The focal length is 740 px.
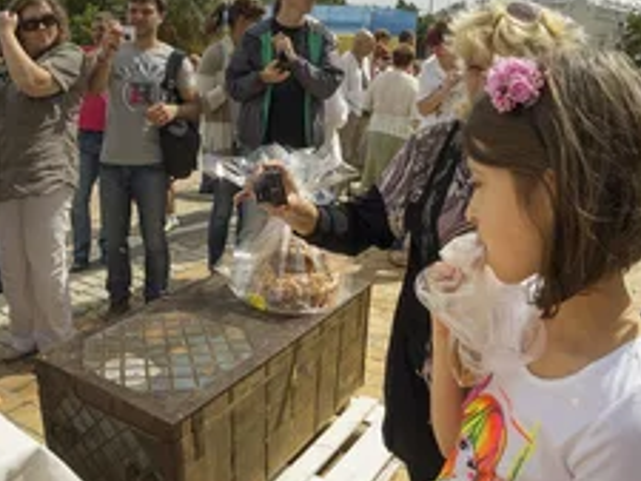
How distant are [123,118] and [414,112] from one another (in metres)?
3.62

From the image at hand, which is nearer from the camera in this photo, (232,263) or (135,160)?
(232,263)

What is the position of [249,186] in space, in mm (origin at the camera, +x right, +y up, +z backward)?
(-210, 158, -2147)

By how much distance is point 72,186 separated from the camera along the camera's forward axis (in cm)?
422

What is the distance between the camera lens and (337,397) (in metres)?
3.49

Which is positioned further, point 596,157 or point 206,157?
point 206,157

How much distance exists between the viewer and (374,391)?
13.8 ft

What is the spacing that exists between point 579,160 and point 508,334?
1.18 ft

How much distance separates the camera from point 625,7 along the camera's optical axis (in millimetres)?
48163

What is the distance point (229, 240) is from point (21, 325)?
7.45ft

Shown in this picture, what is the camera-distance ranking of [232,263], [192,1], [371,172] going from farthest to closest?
[192,1], [371,172], [232,263]

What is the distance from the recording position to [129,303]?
5225 millimetres

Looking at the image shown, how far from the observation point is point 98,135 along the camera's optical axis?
6233mm

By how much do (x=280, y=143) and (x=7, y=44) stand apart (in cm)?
172

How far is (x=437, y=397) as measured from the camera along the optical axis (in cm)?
162

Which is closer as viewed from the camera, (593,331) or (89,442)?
(593,331)

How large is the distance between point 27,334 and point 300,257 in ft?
7.05

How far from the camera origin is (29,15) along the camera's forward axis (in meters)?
3.96

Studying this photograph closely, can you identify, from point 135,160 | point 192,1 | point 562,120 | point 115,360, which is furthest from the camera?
point 192,1

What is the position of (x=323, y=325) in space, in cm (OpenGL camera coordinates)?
(1, -36, -317)

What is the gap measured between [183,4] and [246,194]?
47.9 m

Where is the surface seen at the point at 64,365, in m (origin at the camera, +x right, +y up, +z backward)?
(-0.90, -0.44, -2.57)

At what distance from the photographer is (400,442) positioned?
7.43 feet
